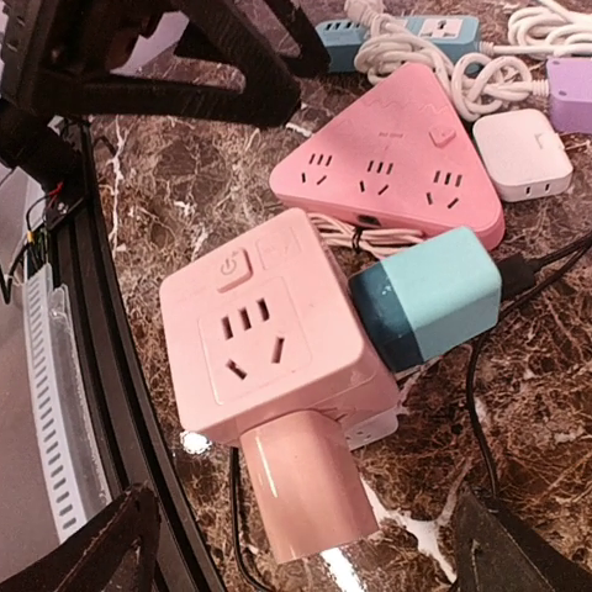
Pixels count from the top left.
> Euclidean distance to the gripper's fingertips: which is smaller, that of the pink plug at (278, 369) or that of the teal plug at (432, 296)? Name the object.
pink plug
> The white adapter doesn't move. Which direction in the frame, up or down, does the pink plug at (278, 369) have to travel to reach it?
up
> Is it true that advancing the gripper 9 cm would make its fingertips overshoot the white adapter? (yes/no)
No
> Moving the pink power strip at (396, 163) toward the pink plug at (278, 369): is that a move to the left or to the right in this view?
left
